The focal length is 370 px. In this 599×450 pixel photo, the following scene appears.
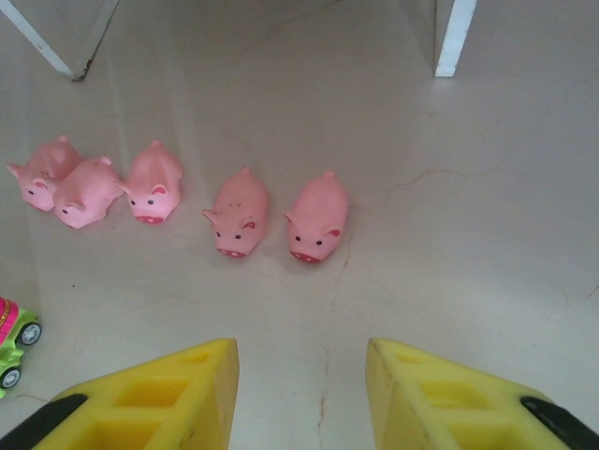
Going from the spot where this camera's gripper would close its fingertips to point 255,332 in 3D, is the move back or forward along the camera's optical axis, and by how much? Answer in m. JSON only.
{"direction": "forward", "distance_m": 0.107}

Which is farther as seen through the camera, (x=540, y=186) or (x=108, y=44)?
(x=108, y=44)

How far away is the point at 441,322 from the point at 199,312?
13.2 centimetres

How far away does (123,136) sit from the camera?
10.48 inches

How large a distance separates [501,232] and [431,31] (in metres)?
0.15

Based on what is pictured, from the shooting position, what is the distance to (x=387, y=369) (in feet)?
0.24

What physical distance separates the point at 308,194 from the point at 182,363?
0.444ft

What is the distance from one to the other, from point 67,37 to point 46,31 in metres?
0.03

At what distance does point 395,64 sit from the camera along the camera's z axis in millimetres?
255

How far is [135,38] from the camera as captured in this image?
0.997ft

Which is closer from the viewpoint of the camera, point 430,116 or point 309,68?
point 430,116

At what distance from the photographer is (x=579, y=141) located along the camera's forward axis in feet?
0.70

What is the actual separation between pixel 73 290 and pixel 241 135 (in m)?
0.14

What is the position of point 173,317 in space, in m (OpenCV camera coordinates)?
(-0.071, 0.053, 0.211)

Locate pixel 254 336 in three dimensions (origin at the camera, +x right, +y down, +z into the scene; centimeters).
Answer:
(-2.4, 6.0, 20.0)

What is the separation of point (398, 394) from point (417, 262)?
14.5cm

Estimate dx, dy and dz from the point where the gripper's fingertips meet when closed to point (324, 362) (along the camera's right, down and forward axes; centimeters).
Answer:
(1.2, 3.7, 9.6)

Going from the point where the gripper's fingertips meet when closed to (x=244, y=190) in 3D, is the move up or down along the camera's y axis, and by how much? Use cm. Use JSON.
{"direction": "up", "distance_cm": 5.3}

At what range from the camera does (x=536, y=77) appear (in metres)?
0.23

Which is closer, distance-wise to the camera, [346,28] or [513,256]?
[513,256]

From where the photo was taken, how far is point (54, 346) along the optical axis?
0.704 ft

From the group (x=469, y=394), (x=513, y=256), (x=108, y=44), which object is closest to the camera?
(x=469, y=394)

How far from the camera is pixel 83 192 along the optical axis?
22.3 centimetres

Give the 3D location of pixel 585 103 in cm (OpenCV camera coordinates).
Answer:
(17.6, -7.4, 22.3)

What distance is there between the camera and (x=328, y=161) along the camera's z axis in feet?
0.77

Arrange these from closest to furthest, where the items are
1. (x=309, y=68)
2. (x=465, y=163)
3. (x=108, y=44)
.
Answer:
(x=465, y=163)
(x=309, y=68)
(x=108, y=44)

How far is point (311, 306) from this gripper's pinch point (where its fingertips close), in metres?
0.11
